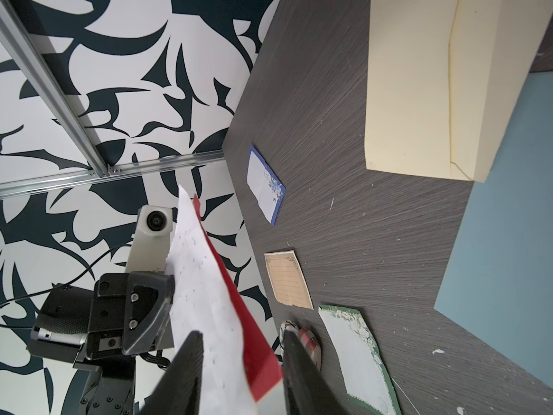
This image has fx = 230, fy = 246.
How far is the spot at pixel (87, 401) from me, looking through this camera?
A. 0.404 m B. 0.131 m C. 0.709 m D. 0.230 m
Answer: D
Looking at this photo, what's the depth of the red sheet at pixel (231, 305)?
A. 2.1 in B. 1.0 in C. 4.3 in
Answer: C
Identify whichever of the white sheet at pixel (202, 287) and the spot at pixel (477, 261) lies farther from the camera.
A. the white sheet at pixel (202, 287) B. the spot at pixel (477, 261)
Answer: B
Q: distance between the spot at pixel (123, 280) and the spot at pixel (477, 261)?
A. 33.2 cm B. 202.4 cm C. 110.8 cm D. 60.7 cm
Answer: A
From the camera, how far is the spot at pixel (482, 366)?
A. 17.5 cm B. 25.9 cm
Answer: B
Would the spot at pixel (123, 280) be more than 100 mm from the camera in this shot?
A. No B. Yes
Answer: B
